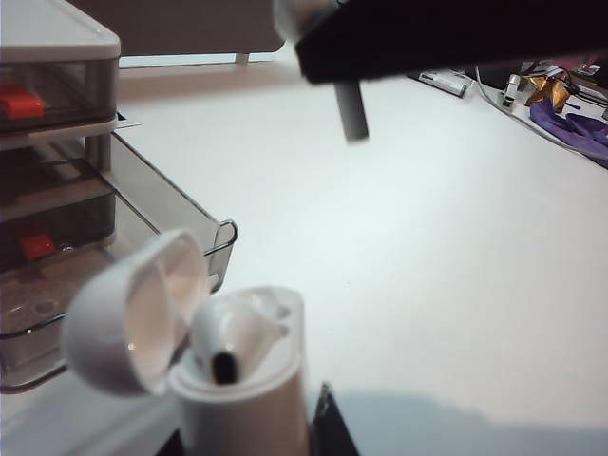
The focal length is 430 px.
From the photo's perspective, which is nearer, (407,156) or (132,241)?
(132,241)

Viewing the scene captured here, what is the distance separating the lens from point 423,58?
0.10m

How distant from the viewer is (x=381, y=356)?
1.075ft

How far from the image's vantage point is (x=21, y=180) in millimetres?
281

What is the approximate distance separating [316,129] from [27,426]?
0.51 m

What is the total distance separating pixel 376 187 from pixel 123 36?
39.1cm

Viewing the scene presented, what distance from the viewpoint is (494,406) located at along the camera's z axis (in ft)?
1.05

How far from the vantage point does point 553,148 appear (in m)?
0.90

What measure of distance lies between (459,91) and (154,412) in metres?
0.97

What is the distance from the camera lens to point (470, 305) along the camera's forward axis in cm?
40.7

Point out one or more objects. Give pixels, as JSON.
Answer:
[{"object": "earphone case", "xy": [242, 380]}]

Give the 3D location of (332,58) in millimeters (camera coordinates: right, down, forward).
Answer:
(5, -42, 105)

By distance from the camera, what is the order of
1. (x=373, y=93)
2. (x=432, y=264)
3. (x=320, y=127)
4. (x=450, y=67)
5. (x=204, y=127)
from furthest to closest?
(x=373, y=93)
(x=320, y=127)
(x=204, y=127)
(x=432, y=264)
(x=450, y=67)

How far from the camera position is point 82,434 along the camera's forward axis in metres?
0.23

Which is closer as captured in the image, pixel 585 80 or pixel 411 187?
pixel 411 187

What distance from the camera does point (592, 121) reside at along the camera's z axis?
3.448ft

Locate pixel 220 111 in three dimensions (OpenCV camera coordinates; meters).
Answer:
(-0.126, -0.163, 0.598)

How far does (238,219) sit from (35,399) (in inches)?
8.70
